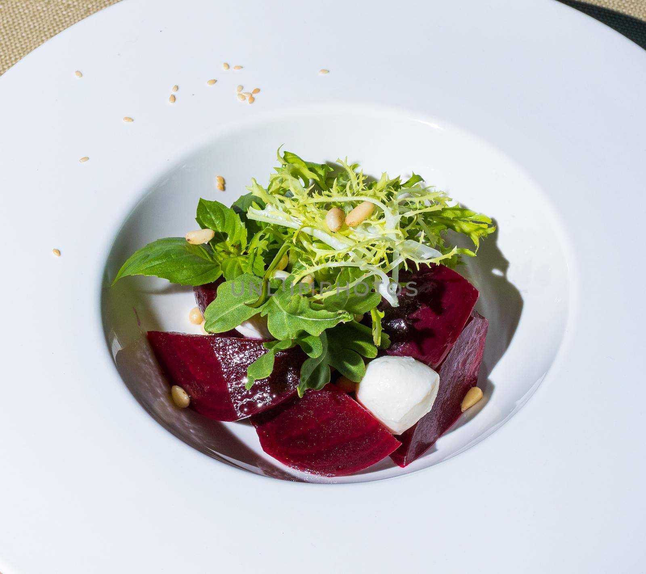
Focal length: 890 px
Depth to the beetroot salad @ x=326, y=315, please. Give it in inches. Roughly 10.8 inches from the viewpoint.
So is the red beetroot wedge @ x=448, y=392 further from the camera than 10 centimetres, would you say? yes
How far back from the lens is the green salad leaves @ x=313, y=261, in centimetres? The green salad leaves @ x=313, y=261 sits about 28.7 centimetres away.
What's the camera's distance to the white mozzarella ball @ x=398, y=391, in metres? Depth: 0.284 metres.
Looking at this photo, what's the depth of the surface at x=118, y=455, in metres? 0.262 metres from the camera.
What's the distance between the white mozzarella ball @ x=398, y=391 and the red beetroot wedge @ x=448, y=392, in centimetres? About 2.6 centimetres.
